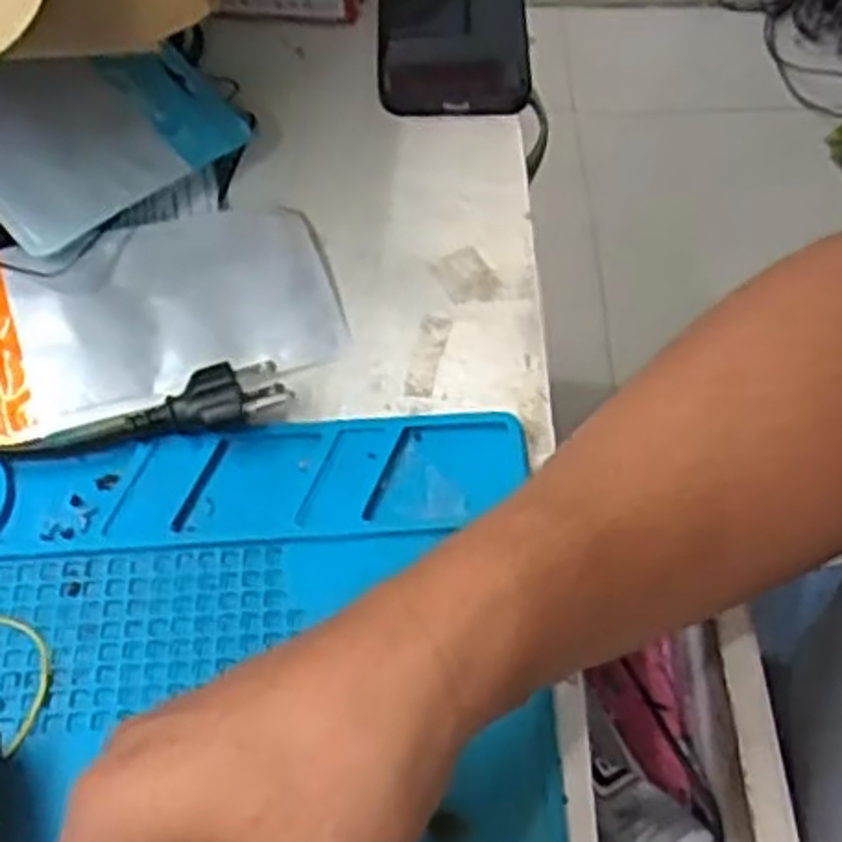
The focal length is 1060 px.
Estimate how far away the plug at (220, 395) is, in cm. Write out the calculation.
Endpoints: (128, 422), (277, 372)
Physical size ≈ 6.1 cm
Apparent size = √((277 − 128)² + (422 − 372)²) = 157 px
Distance = focal length × physical size ÷ apparent size = 1060 × 6.1 ÷ 157 = 41.2 cm
